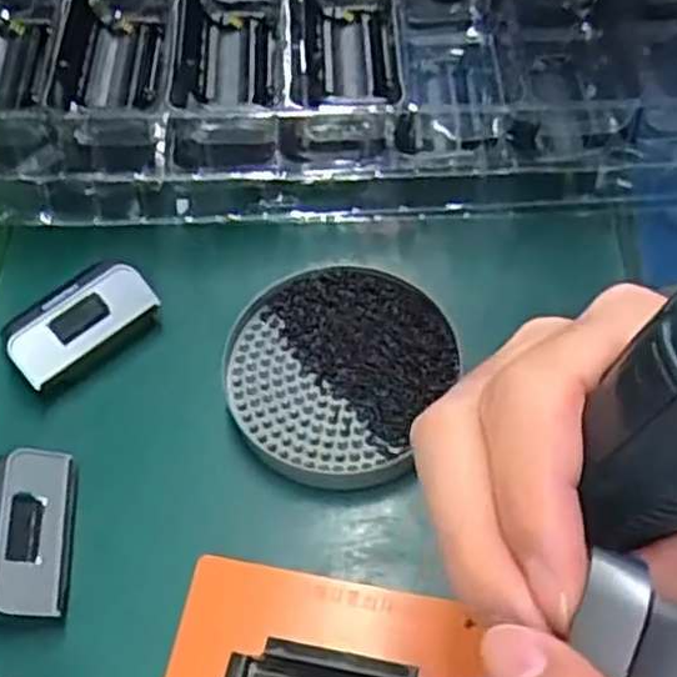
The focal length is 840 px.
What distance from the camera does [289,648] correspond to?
337 mm

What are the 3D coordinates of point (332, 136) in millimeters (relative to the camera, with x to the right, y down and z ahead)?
(-3, -104, 443)

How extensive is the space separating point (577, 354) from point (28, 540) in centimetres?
27.7

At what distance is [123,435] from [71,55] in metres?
0.197

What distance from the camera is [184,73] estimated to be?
16.50 inches

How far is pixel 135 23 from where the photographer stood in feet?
1.543

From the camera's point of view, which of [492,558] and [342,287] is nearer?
[492,558]

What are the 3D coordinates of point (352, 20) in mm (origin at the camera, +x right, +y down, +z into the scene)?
(8, -174, 470)

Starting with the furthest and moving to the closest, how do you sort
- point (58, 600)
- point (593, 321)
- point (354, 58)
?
1. point (354, 58)
2. point (58, 600)
3. point (593, 321)

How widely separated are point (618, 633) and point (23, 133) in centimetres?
38.3

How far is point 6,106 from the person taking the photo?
16.91 inches

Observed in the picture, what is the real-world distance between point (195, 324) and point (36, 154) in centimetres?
11.8

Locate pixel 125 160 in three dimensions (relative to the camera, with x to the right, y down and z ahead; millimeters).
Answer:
(-111, -92, 443)

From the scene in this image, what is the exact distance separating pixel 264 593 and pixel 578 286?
254 millimetres

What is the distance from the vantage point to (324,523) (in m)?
0.386

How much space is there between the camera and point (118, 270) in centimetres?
42.9

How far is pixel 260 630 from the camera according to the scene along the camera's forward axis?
0.340 meters

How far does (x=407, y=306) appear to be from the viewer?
1.374 ft

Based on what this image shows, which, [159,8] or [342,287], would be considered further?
[159,8]

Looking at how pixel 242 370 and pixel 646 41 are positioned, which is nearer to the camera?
pixel 242 370

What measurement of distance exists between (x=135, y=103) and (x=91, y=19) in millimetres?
65

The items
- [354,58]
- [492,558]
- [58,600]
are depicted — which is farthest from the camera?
[354,58]

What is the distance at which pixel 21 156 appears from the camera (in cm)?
43.4
